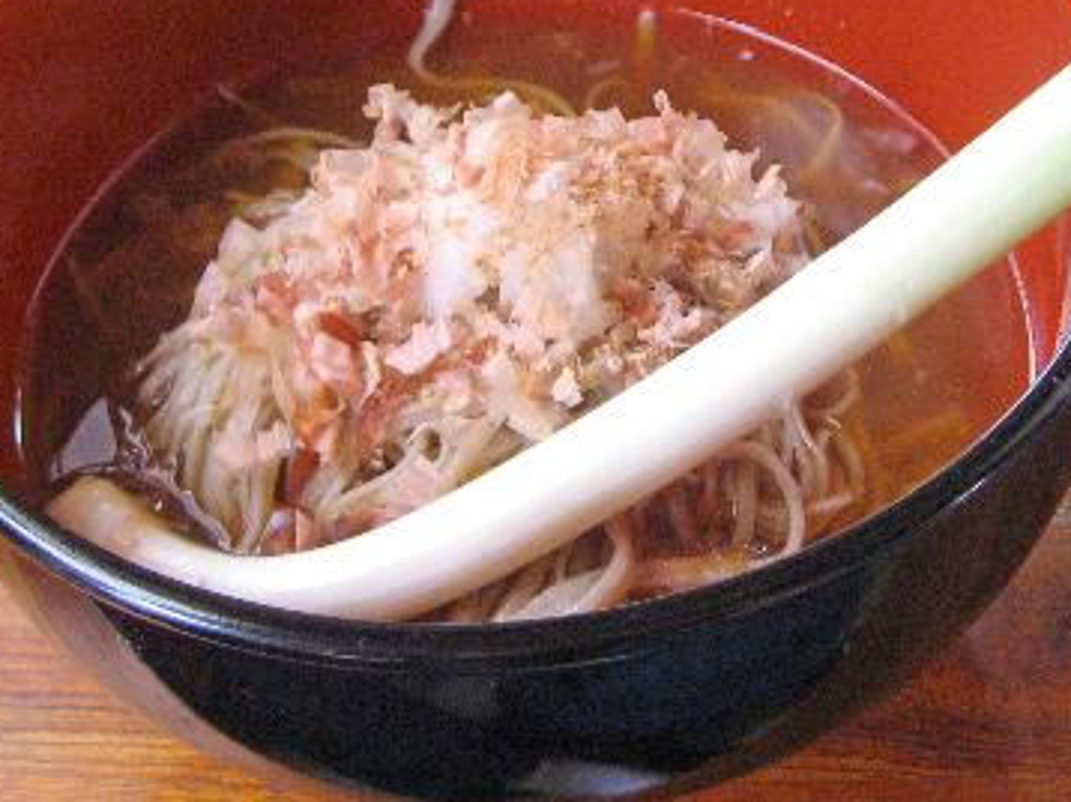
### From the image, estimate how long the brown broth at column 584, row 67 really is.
Roughly 6.2 in

